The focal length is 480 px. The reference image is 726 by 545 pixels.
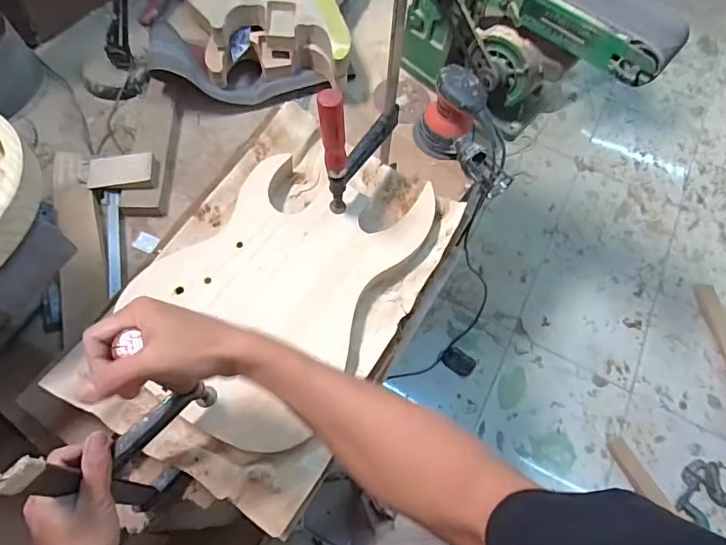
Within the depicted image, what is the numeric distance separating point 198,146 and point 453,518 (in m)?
0.80

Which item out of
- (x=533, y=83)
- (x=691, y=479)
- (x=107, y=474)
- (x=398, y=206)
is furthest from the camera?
(x=691, y=479)

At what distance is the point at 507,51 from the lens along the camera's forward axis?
0.85 metres

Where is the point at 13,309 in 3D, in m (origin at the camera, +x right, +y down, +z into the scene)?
(-0.386, 0.041, 0.526)

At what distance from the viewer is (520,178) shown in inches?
70.28

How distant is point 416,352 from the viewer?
4.921 ft

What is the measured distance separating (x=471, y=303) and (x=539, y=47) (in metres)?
0.89

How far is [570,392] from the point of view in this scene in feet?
4.84

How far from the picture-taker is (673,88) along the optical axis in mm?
2009

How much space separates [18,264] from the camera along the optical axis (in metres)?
0.51

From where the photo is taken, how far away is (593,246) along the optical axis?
5.576 feet

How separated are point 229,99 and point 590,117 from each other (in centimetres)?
153.7

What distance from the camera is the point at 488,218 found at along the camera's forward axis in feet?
5.53

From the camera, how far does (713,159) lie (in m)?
1.86

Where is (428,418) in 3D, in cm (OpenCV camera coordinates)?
(5.3, 11.8, 38.7)

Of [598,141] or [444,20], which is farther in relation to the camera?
[598,141]

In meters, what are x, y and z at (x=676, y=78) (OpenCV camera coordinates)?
(1.306, -0.810, 2.017)

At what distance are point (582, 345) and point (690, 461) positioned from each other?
43.5cm

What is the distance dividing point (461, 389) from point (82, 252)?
1.09 m

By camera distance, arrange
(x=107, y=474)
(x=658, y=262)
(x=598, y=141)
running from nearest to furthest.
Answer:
(x=107, y=474) < (x=658, y=262) < (x=598, y=141)

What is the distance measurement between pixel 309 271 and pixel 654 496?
1359 mm

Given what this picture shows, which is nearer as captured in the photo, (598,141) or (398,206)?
(398,206)

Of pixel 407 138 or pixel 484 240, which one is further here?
pixel 484 240
